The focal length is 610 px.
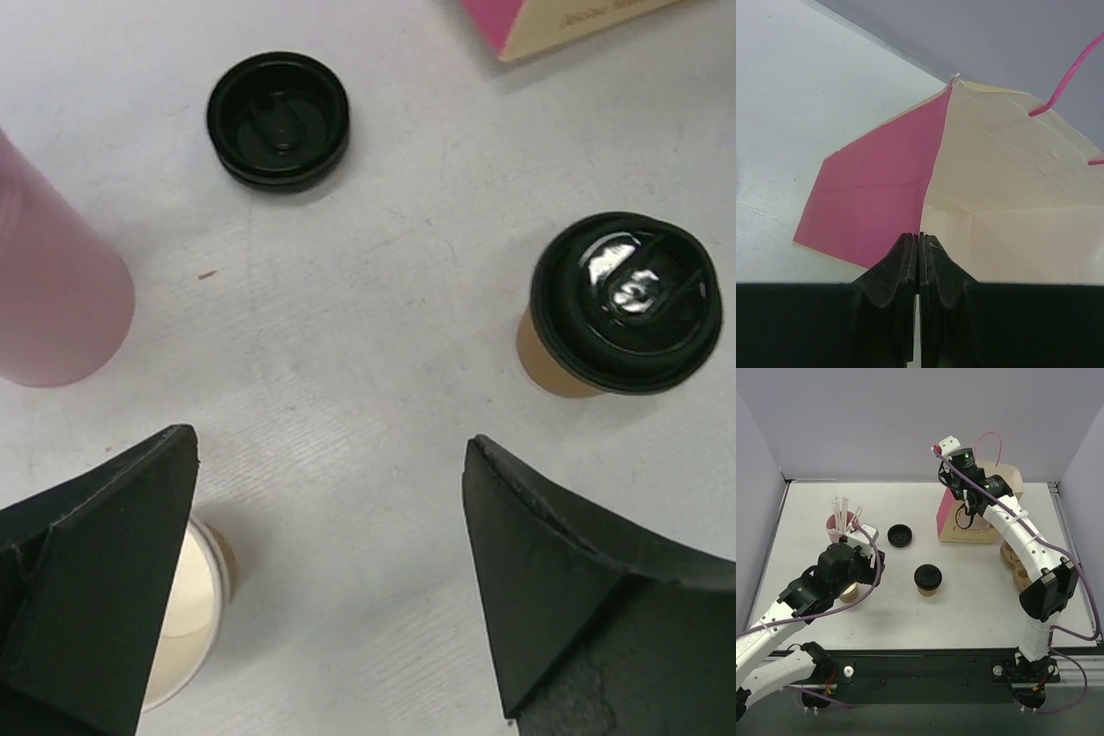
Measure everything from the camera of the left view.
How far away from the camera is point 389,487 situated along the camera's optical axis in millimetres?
356

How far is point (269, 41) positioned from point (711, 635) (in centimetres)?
46.1

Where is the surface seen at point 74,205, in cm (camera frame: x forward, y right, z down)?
(39.2, -19.5, -10.8)

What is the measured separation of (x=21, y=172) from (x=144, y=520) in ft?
0.69

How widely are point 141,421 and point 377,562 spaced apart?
164mm

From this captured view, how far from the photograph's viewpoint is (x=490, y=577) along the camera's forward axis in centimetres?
12.1

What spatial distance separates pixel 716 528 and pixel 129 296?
379mm

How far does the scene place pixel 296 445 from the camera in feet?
1.18

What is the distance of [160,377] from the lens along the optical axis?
1.204 feet

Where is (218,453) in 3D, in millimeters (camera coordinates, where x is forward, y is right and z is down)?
(358, -89, 51)

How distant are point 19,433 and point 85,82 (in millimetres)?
246

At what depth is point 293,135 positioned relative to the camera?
385 millimetres

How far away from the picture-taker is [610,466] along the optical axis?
1.184ft

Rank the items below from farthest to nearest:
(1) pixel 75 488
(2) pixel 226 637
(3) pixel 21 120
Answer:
1. (3) pixel 21 120
2. (2) pixel 226 637
3. (1) pixel 75 488

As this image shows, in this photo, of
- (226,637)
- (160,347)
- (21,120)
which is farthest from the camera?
(21,120)

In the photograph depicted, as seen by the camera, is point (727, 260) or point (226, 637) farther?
point (727, 260)

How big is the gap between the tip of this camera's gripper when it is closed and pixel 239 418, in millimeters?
224

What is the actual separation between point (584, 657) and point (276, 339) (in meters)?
0.32

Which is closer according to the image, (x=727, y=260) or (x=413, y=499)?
(x=413, y=499)

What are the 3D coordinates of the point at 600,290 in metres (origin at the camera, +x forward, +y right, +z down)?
(0.274, 0.104, -0.035)

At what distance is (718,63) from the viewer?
16.67 inches

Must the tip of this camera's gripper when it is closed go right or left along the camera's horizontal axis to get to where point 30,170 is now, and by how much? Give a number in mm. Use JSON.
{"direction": "left", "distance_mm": 142}

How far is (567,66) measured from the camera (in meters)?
0.42

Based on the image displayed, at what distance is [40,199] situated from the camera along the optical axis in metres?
0.27

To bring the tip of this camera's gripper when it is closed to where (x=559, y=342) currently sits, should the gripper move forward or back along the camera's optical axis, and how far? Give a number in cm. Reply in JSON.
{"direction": "forward", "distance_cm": 13.4}

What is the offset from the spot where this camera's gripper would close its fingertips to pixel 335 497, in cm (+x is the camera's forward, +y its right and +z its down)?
(20.5, -1.0, 5.7)
